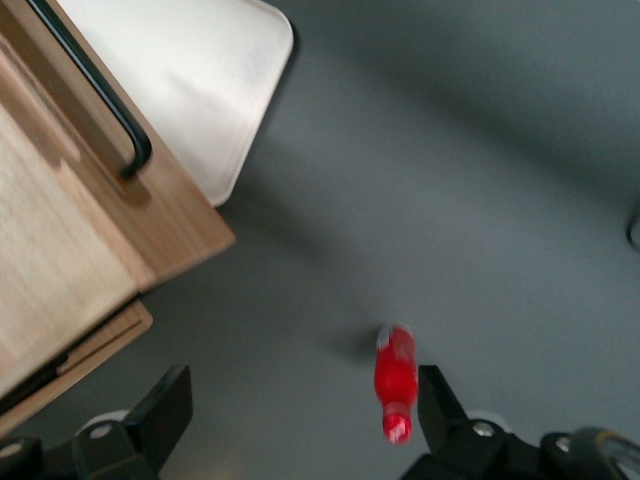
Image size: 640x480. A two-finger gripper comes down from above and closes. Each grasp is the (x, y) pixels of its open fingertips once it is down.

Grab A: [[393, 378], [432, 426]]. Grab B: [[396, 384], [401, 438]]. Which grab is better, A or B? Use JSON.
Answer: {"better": "B", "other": "slips"}

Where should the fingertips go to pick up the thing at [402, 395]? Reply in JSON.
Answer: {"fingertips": [[371, 406], [420, 407]]}

